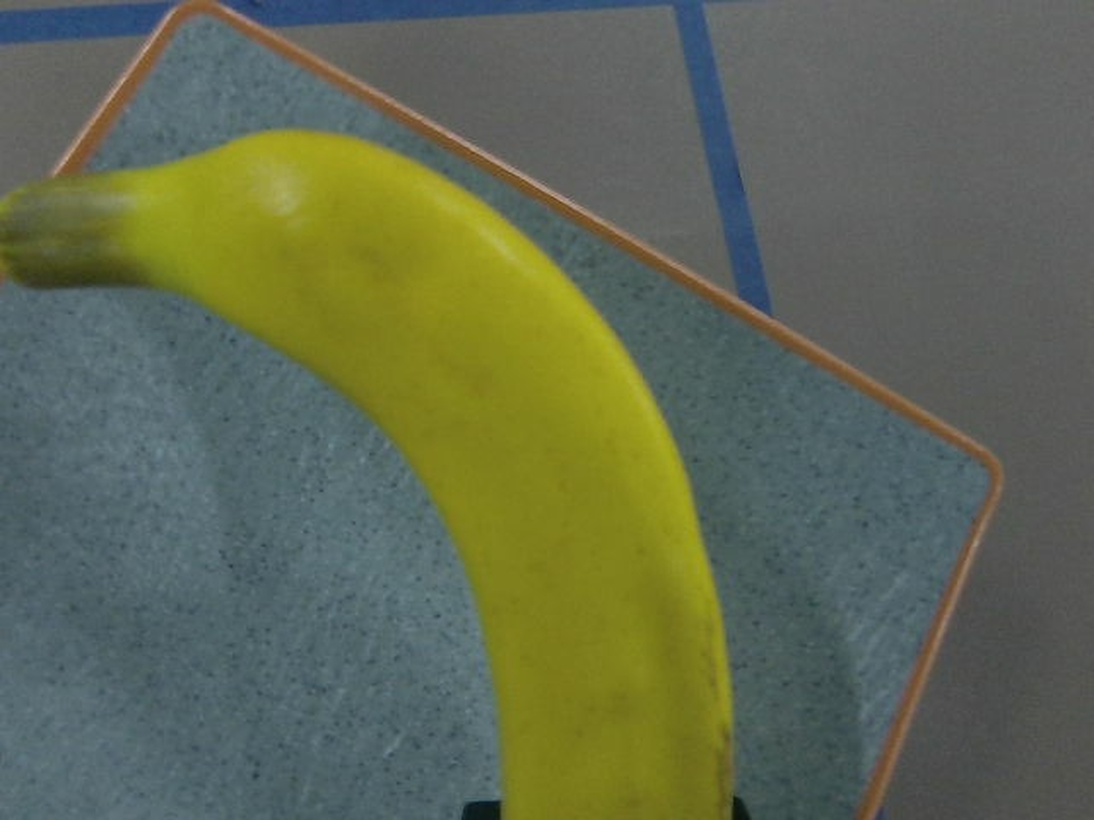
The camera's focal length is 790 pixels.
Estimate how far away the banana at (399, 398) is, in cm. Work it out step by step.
Actual size ≈ 12.8 cm
Opposite edges: (180, 160), (731, 759)
Size in pixels = √((731 - 180)² + (759 - 160)²) = 814 px
Distance from the camera = focal length · actual size / size in pixels = 790 · 12.8 / 814 = 12.4 cm
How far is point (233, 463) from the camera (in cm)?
16.8
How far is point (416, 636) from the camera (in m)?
0.171
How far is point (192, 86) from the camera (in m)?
0.162
